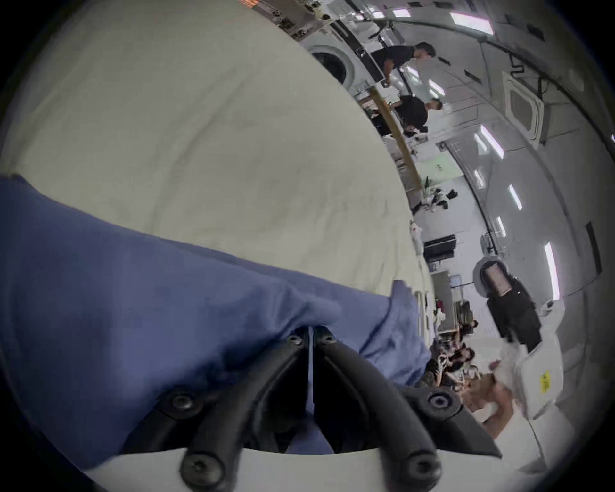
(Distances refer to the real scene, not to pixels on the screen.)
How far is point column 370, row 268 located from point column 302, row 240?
13.6 centimetres.

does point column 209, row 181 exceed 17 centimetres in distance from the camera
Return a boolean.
False

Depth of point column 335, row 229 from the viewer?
19.0 centimetres.

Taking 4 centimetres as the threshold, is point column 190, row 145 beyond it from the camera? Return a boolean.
True

